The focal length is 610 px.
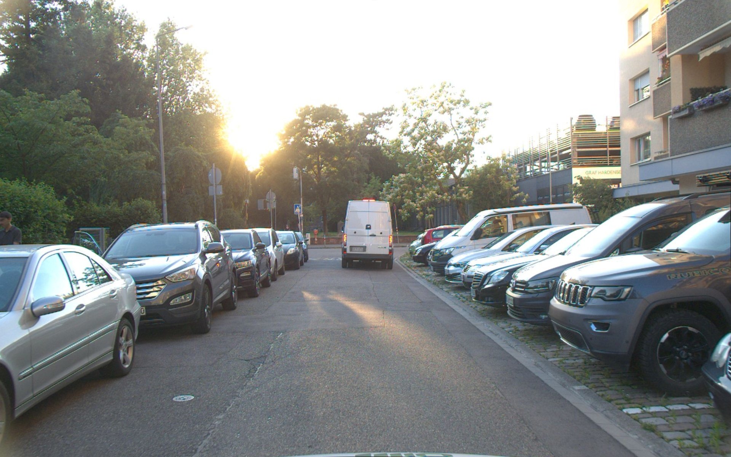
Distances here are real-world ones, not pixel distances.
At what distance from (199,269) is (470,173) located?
5503 centimetres

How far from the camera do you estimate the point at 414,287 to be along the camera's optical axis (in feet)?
53.7

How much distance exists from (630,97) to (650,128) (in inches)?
119

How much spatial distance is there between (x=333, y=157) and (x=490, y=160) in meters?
21.1

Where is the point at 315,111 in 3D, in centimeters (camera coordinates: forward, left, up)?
(7195, 650, 1267)

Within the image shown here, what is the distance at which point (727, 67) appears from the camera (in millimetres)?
16631

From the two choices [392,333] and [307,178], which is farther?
[307,178]

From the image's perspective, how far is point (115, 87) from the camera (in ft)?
123

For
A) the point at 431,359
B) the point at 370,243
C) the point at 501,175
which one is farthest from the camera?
the point at 501,175

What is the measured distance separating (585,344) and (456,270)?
30.7 ft

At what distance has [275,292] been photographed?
49.2 feet

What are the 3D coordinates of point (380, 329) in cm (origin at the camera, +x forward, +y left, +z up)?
(934, -14, -151)

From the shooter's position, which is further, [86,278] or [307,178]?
[307,178]

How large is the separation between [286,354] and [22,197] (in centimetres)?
990

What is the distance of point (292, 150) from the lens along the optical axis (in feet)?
221

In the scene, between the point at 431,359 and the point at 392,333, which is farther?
the point at 392,333

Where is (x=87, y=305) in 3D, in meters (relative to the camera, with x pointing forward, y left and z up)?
(5.73, 2.65, -0.72)

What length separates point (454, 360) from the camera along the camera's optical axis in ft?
23.6

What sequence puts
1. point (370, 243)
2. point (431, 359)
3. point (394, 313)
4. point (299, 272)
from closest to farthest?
1. point (431, 359)
2. point (394, 313)
3. point (299, 272)
4. point (370, 243)

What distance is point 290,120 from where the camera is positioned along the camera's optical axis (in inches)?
2750

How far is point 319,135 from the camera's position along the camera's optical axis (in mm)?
69965

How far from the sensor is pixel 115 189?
93.0 feet

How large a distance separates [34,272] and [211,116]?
47.5 metres
